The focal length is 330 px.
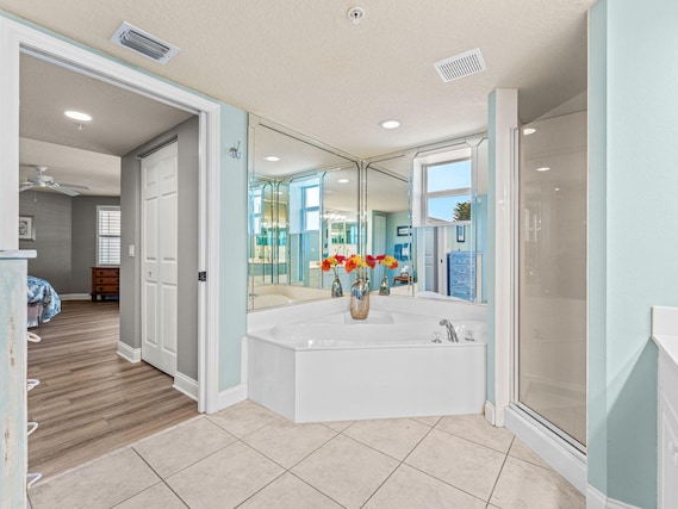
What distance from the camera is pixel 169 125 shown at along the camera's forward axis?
285cm

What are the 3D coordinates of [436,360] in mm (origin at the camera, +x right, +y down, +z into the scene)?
(685, 744, 2293)

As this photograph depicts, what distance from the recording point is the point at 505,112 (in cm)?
216

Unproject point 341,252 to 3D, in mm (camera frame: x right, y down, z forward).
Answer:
(26, -26, 3646)

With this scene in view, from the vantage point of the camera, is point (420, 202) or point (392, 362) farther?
point (420, 202)

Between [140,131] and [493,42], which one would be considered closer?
[493,42]

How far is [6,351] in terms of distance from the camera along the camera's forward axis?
0.81 m

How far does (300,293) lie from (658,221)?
2.60 meters

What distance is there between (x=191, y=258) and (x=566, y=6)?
109 inches

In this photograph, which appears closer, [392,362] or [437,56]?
[437,56]

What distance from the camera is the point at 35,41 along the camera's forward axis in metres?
1.59

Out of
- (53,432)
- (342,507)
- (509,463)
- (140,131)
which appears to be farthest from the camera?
(140,131)

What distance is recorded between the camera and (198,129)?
2.60 metres

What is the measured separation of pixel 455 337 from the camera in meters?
2.52

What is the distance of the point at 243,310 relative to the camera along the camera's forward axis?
8.45 feet

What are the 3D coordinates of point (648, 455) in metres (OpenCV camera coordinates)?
(1.25, 0.81, 1.31)

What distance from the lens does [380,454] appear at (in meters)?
1.87

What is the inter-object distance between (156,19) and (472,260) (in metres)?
2.70

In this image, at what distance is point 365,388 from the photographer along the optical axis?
7.41 ft

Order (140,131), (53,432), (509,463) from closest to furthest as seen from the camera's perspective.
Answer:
(509,463) < (53,432) < (140,131)

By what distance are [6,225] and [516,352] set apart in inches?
114

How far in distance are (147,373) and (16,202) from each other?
2.12 m

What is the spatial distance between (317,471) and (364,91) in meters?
2.31
